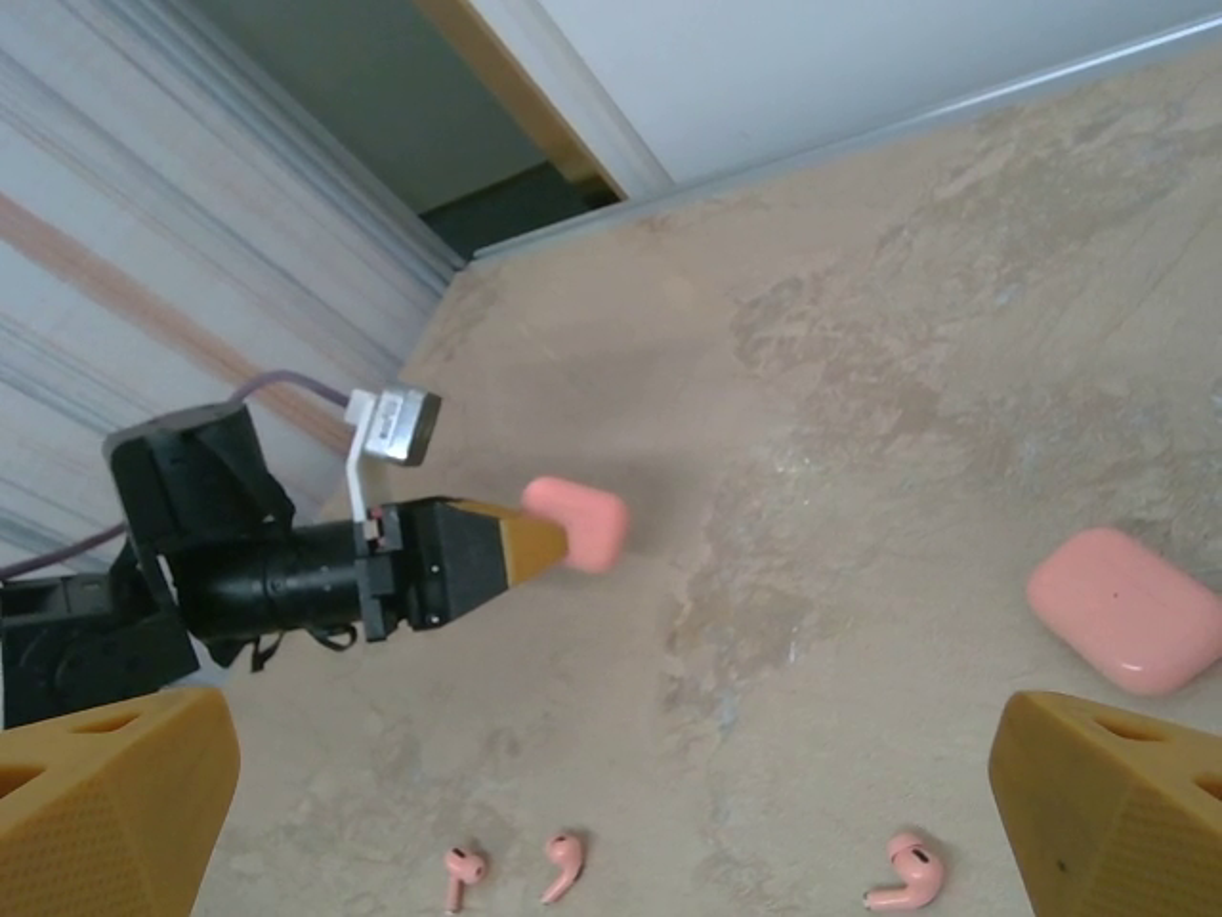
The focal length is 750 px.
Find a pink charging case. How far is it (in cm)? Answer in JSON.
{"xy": [1138, 619], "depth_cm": 25.7}
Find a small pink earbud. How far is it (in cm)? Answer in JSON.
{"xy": [919, 868], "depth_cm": 26.7}
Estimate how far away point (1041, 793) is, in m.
0.09
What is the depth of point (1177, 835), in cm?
6.5
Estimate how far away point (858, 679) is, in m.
0.33
